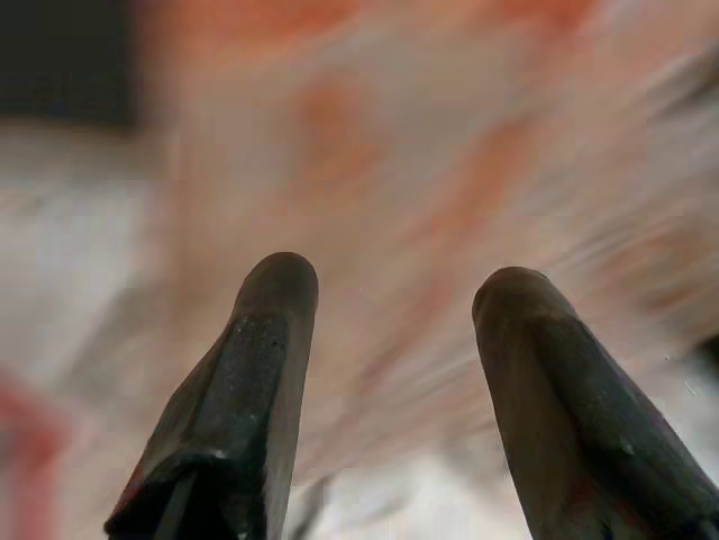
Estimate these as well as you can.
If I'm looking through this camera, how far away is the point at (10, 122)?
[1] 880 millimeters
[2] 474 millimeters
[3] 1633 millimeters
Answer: 1
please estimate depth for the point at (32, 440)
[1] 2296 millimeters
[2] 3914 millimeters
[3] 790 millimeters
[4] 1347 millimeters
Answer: 3
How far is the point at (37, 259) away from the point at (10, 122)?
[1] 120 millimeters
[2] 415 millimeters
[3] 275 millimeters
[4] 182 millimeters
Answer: 3
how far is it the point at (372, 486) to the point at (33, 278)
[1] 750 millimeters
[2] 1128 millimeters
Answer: 1
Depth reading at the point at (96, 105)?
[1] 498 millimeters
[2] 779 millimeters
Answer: 2
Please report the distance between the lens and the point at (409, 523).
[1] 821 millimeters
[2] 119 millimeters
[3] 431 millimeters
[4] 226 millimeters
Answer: 1
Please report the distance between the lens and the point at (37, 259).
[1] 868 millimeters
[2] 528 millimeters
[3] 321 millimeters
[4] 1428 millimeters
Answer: 1
